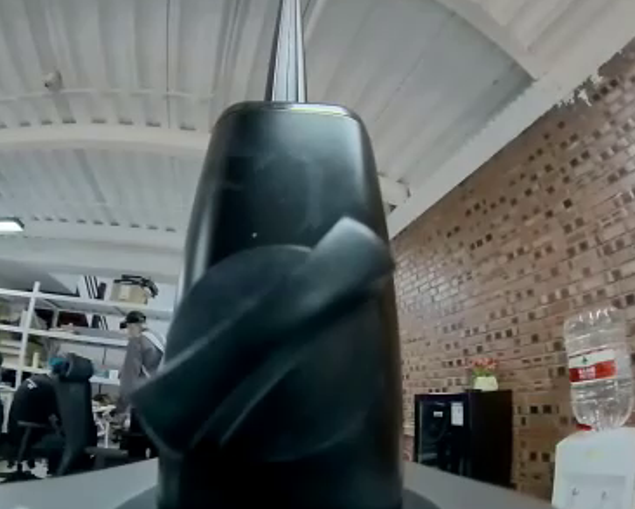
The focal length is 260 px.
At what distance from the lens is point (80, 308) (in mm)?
2030

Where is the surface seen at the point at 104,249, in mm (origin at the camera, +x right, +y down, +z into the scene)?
(-2368, -172, 2465)

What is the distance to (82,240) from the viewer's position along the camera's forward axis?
7.629 feet

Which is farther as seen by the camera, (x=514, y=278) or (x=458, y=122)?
(x=458, y=122)

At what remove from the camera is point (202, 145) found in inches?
63.96

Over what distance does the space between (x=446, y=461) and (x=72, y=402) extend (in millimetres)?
1816

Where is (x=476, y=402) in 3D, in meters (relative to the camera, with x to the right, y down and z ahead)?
(0.670, 0.565, 0.886)

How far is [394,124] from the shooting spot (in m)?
1.710

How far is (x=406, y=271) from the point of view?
6.426 ft

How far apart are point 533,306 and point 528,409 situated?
1.538 feet

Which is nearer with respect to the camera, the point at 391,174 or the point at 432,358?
the point at 432,358

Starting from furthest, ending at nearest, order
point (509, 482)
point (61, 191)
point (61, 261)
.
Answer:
point (61, 261), point (61, 191), point (509, 482)

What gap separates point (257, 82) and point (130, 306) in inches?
81.87

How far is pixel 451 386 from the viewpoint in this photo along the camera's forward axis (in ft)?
4.377

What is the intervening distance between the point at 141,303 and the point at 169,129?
158.9 centimetres

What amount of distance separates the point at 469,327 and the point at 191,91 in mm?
2087

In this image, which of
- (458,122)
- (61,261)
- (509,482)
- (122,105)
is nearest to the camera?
(509,482)

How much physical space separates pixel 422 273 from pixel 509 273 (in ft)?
2.108

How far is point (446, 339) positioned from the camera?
147.3cm

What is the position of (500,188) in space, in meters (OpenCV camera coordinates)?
(0.996, -0.397, 1.338)

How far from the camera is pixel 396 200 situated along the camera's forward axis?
216.8cm

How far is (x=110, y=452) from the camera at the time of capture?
74.4cm

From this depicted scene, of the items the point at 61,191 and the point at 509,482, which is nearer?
the point at 509,482
